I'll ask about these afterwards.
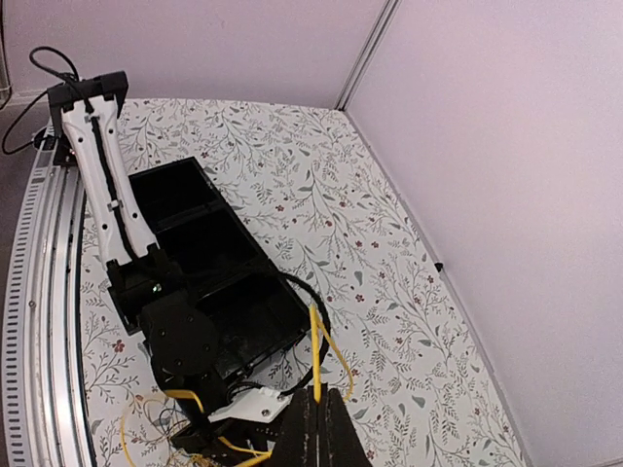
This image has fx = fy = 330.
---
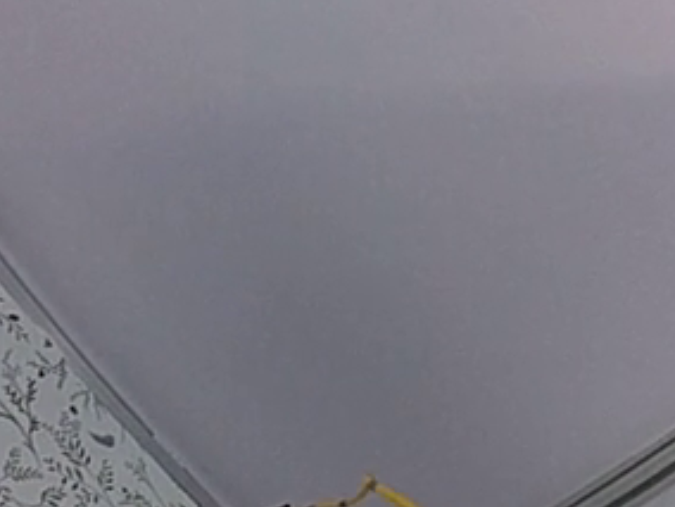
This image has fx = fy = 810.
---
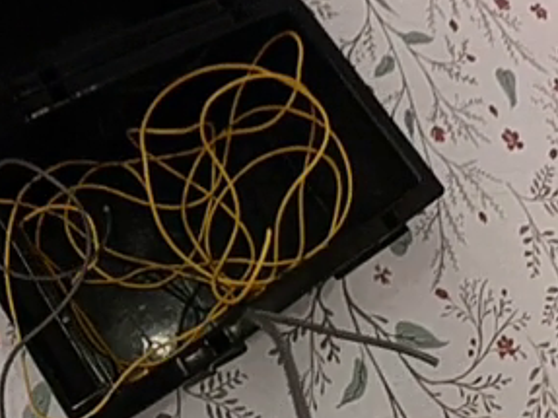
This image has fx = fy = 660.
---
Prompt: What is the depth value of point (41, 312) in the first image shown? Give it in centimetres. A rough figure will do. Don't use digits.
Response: thirty-seven centimetres

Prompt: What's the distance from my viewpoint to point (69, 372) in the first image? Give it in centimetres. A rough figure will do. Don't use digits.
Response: thirty-four centimetres

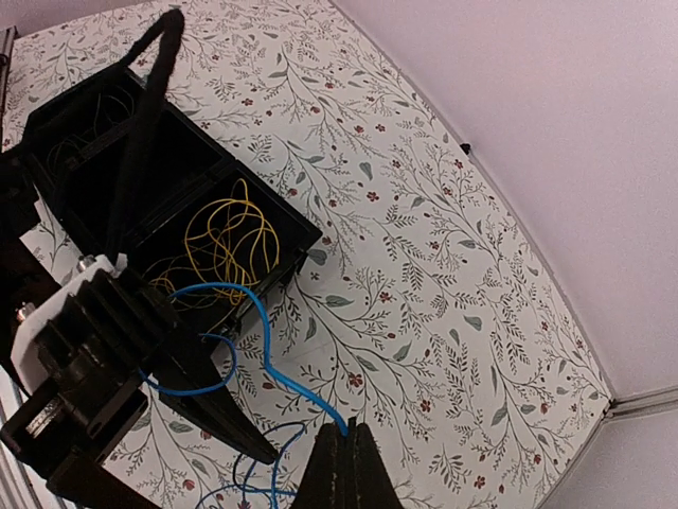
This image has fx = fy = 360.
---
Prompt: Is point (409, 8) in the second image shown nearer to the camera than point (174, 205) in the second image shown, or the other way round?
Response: point (409, 8) in the second image shown

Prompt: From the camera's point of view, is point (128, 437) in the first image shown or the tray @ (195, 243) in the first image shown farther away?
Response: the tray @ (195, 243) in the first image shown

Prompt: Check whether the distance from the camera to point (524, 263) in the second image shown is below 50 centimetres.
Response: no

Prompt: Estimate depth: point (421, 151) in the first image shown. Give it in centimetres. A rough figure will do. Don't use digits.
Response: seventy-eight centimetres

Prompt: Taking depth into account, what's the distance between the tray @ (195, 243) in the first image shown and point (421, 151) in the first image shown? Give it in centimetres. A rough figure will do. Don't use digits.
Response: fifty-seven centimetres

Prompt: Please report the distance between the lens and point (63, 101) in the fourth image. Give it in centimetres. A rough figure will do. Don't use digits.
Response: thirty-three centimetres

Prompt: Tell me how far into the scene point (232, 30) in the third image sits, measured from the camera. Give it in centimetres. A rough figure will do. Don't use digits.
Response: twenty-eight centimetres

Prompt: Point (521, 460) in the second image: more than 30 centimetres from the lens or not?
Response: yes

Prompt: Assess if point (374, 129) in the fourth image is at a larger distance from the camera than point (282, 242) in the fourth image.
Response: yes

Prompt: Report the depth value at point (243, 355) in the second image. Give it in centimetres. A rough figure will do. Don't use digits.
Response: seventy-three centimetres

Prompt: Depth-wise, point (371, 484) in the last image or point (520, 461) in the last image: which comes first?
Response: point (371, 484) in the last image

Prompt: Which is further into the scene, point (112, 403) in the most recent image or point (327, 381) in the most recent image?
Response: point (327, 381) in the most recent image

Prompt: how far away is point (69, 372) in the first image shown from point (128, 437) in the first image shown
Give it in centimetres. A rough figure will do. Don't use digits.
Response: twelve centimetres

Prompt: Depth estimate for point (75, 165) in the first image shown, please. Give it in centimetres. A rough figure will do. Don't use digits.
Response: fifty-four centimetres

